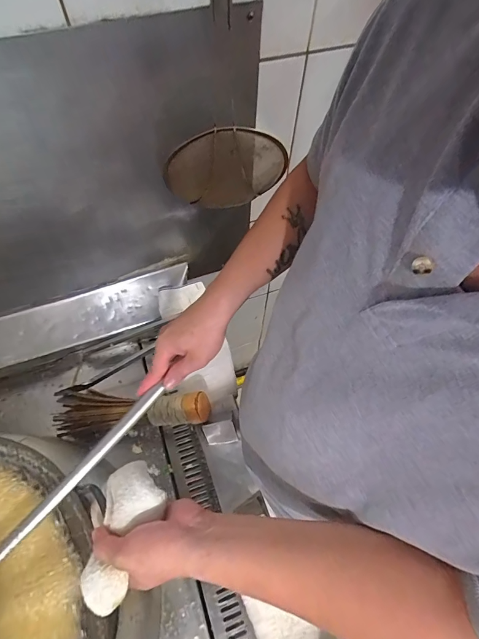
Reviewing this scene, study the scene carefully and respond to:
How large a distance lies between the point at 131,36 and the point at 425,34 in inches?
12.66

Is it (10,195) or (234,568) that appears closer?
(234,568)

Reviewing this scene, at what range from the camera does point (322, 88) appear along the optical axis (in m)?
0.54

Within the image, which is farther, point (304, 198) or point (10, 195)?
point (10, 195)

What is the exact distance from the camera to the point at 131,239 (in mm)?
717

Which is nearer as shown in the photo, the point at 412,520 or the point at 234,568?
the point at 412,520

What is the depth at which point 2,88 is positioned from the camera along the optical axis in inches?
15.56

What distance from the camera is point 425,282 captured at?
201 millimetres

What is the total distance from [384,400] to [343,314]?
7.0 centimetres

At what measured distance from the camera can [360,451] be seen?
11.47 inches

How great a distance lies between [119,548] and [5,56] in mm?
515

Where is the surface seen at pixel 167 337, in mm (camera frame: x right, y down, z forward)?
(-91, 22, 450)

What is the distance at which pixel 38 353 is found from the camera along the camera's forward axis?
0.70 meters

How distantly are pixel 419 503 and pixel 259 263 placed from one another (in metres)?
0.30

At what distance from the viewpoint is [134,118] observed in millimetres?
498

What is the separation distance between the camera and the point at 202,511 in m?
0.37

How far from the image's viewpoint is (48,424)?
691 mm

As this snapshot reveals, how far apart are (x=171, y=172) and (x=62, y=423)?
1.594 ft

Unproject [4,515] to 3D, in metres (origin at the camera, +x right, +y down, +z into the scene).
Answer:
(-0.309, 0.257, 0.466)

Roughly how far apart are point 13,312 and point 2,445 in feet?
1.00

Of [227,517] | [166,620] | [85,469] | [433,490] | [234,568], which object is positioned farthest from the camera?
[166,620]

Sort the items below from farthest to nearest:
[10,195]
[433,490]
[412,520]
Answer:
1. [10,195]
2. [412,520]
3. [433,490]

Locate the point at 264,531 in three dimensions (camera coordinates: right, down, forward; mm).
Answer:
(24, 196, 328)
